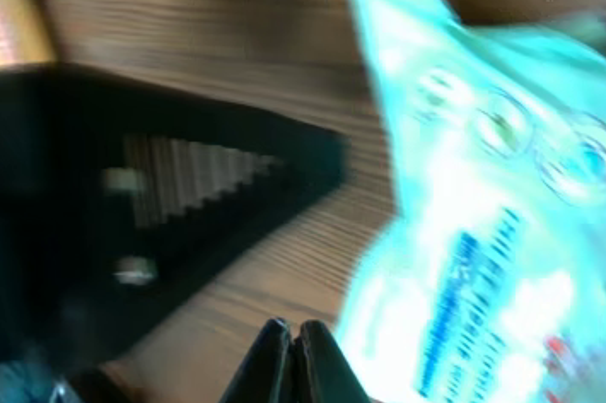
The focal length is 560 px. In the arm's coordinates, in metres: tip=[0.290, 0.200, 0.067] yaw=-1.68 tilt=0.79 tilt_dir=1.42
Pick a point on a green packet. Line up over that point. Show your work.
Green packet: at (560, 139)
Where the gripper would land: (436, 247)
Error right in the image ~ 0.019 m
Error up in the image ~ 0.030 m
Image right, in the arm's axes = (cos(yaw), sin(yaw)) = (cos(-1.68), sin(-1.68)) = (-0.109, -0.994)
Image up, in the arm's axes = (-sin(yaw), cos(yaw)) = (0.994, -0.109)
Move = error right * image right + error up * image up = 0.019 * (-0.109, -0.994) + 0.030 * (0.994, -0.109) = (0.028, -0.022) m
Target = tip + move = (0.290, 0.200) + (0.028, -0.022) = (0.318, 0.178) m
Distance to move = sqrt(0.028**2 + (-0.022)**2) = 0.036 m
Lined up before moving (within 0.02 m)? 0.036 >= 0.02, so no
